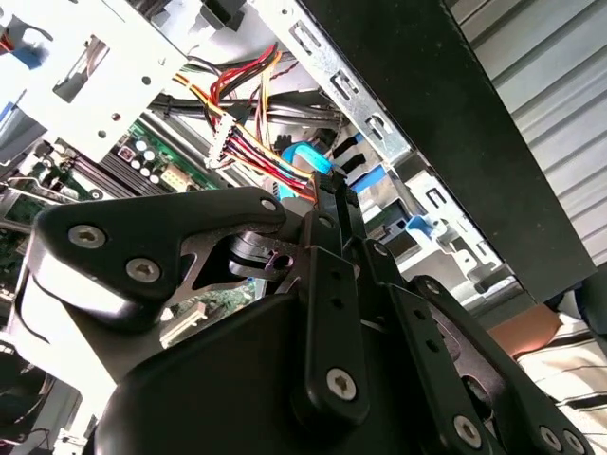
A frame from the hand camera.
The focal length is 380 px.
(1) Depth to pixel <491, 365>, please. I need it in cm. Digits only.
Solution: 10
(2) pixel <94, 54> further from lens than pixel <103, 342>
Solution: Yes
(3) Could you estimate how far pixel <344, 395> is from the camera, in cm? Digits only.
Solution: 6
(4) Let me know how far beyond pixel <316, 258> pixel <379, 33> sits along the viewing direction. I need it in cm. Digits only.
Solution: 3
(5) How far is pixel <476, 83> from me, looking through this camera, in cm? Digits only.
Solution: 14
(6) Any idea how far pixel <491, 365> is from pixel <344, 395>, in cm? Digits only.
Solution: 6
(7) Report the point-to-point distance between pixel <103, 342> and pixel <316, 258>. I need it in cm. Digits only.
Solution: 5
